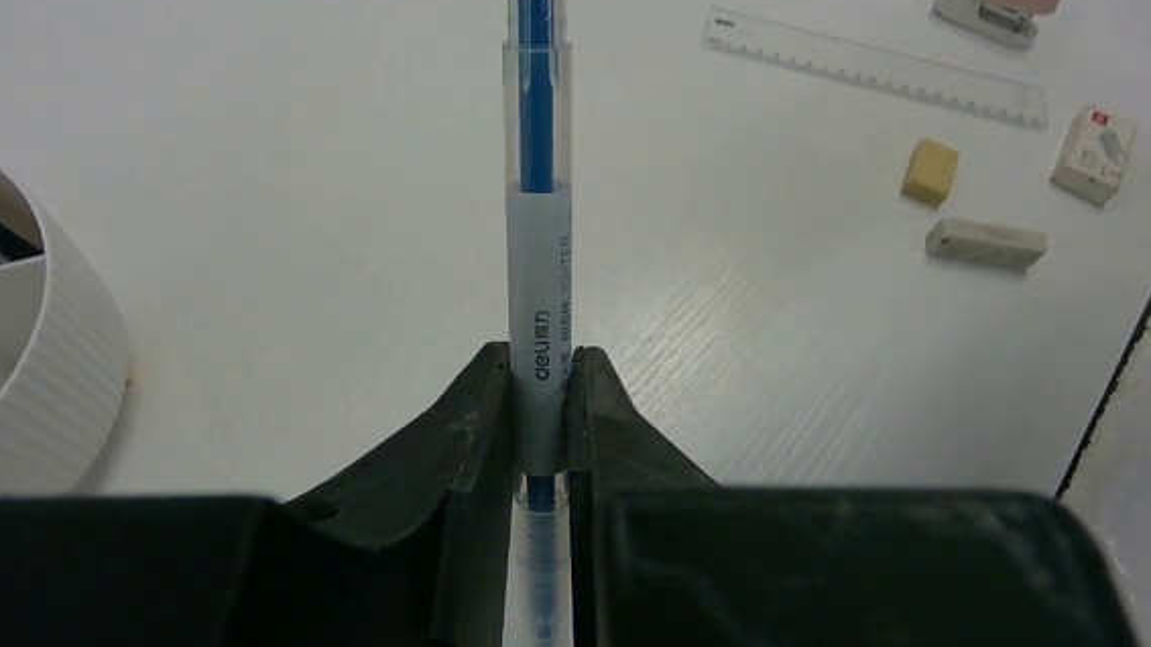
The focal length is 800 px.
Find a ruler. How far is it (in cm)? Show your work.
Position in the image: (907, 76)
Edge pixels: (705, 27), (1045, 110)
Span in pixels = sqrt((1045 - 705)^2 + (110 - 27)^2) = 350 px
True span ≈ 20.9 cm
Distance = focal length * true span / span in pixels = 800 * 20.9 / 350 = 47.8 cm
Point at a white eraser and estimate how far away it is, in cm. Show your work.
Position in the image: (1099, 141)
Edge pixels: (1064, 144), (1125, 166)
Span in pixels = sqrt((1125 - 1064)^2 + (166 - 144)^2) = 65 px
True span ≈ 3.4 cm
Distance = focal length * true span / span in pixels = 800 * 3.4 / 65 = 41.8 cm
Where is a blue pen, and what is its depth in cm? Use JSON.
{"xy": [537, 51], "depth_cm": 11.2}
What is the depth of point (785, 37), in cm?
48.0
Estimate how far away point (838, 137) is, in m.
0.445
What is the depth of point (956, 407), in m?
0.370
